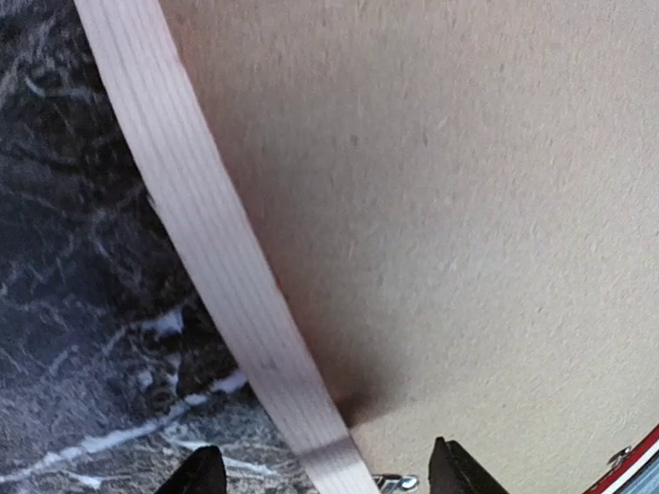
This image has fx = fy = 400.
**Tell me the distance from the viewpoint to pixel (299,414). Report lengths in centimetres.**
10.3cm

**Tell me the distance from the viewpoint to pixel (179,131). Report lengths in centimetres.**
7.7cm

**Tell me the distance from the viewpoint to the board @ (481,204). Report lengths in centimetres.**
10.2cm

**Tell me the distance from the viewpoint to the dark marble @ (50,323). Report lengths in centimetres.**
8.8cm

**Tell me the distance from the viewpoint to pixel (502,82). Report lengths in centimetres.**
9.4cm

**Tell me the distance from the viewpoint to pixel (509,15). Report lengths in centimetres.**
9.0cm

